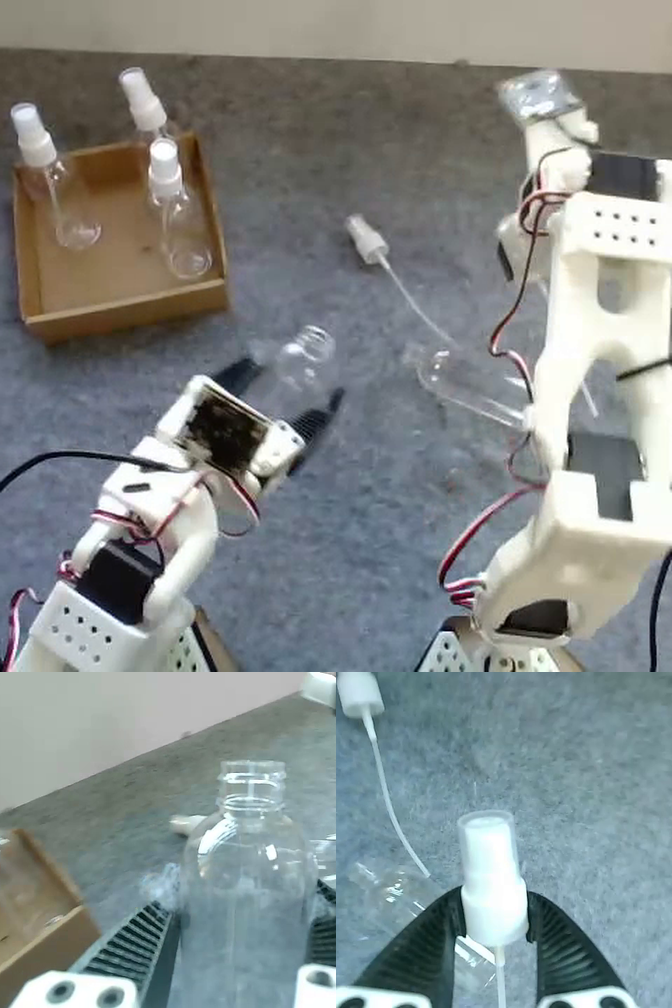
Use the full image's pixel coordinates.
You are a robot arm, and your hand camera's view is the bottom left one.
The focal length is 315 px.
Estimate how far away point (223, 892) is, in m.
0.10
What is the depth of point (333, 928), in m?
0.10
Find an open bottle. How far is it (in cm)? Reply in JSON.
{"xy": [248, 853], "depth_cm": 10.2}
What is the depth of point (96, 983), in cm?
7.8
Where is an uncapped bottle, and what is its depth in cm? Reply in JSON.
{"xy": [244, 881], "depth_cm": 10.1}
